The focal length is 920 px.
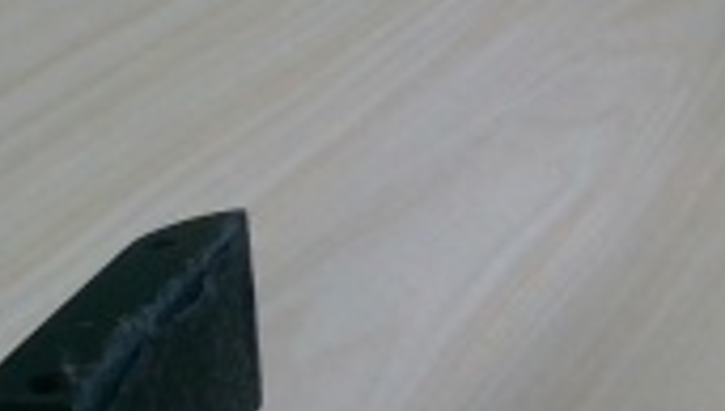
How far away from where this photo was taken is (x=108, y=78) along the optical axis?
11.32 inches

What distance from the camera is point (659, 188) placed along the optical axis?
0.266 metres

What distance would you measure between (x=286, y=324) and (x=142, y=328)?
0.545 feet

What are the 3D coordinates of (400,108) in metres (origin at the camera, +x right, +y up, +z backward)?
(0.012, 0.030, -0.282)

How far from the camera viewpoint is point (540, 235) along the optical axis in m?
0.256

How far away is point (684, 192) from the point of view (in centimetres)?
26.4

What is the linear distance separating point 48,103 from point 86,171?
0.091 feet

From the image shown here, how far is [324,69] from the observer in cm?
29.0

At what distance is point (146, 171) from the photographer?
0.268 meters

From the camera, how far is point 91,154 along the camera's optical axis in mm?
271

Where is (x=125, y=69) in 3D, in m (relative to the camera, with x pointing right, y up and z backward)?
(-0.069, 0.040, -0.290)

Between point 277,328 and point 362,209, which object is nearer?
point 277,328

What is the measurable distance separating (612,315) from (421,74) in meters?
0.098

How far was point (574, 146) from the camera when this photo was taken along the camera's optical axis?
0.274 meters

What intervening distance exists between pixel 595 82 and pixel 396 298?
0.102m

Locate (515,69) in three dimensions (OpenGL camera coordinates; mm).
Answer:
(49, 43, -291)

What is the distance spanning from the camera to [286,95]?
0.284 meters

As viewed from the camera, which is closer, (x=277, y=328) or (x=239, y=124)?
(x=277, y=328)

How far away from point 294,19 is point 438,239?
0.094 m
